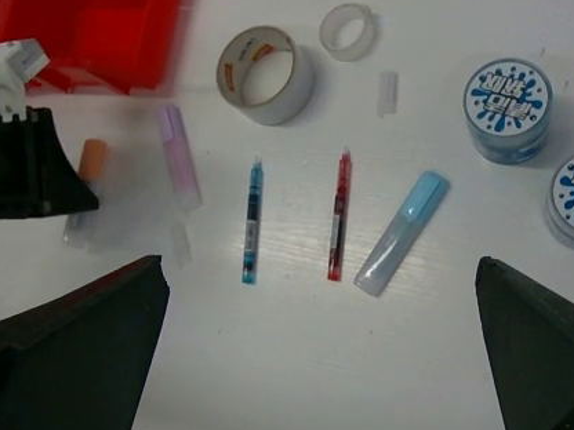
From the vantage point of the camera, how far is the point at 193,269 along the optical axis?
21.39 inches

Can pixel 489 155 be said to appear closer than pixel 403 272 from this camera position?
Yes

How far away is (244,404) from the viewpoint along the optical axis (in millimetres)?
496

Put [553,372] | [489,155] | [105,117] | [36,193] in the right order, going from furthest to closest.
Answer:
1. [105,117]
2. [36,193]
3. [489,155]
4. [553,372]

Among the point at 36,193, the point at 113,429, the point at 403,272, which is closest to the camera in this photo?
the point at 113,429

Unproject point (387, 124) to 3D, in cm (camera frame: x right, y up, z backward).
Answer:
(9.2, 8.3, -49.0)

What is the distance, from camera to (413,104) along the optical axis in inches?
19.02

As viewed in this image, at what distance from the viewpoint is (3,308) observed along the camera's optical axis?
0.632m

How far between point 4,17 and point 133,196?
241 millimetres

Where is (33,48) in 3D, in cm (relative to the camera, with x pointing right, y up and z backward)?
(-22.4, 14.8, -49.7)

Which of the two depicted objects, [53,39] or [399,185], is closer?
[399,185]

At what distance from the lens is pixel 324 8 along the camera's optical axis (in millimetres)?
540

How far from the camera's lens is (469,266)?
17.25 inches

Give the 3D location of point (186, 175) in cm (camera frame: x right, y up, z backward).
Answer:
(-10.1, 4.1, -56.6)

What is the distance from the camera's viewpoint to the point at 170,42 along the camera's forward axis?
1.989ft

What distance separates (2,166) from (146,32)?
7.81 inches

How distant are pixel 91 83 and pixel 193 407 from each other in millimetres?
367

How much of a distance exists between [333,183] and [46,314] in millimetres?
408

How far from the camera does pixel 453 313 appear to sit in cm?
43.7

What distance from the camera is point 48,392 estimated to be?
0.096m

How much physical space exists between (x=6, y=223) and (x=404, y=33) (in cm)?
49.5

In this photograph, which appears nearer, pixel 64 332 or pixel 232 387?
pixel 64 332

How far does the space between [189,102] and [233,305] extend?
8.69 inches
